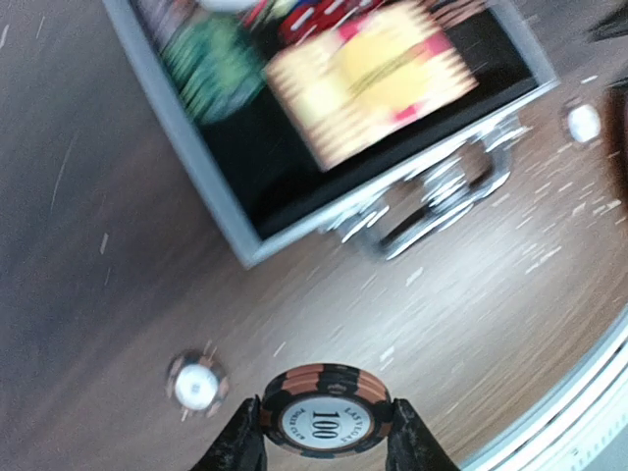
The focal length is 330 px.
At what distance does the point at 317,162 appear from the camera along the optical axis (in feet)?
0.529

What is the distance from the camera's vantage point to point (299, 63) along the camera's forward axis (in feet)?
0.505

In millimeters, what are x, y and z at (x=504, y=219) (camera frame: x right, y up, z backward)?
(118, 17, -192)

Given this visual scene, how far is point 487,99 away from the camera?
0.495ft

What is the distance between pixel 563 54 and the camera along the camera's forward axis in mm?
184

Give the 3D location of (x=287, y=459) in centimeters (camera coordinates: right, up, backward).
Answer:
(-2.5, -15.1, -20.0)

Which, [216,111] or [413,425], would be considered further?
[216,111]

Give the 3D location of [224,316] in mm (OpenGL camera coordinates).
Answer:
(-59, -42, -189)

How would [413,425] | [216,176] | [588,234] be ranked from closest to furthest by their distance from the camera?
1. [413,425]
2. [216,176]
3. [588,234]

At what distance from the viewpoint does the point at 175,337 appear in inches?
7.44

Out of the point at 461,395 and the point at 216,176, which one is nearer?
the point at 216,176

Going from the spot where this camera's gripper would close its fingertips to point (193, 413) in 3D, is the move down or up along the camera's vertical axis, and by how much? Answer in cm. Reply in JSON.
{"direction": "down", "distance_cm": 6.1}

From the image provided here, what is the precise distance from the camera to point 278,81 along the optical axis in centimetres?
15.5

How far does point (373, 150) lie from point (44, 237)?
0.229m

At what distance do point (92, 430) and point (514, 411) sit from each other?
33.4 cm

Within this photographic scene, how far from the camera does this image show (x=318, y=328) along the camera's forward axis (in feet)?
0.630

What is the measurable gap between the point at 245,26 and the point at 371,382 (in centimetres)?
17.1

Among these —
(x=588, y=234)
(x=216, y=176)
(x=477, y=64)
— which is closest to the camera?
(x=216, y=176)

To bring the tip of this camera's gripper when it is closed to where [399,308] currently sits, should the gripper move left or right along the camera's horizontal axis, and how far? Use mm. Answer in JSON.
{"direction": "right", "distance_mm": 45}

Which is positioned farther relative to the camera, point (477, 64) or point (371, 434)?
point (477, 64)

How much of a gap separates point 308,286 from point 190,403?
0.112 m

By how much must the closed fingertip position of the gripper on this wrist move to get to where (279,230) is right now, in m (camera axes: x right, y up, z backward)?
(-0.021, 0.060, -0.060)

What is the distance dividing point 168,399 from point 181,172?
0.494 feet

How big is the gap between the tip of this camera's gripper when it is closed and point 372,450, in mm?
147

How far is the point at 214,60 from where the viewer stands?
13.7 centimetres

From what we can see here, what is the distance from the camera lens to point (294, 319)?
19.1cm

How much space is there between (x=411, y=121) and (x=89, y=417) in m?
0.306
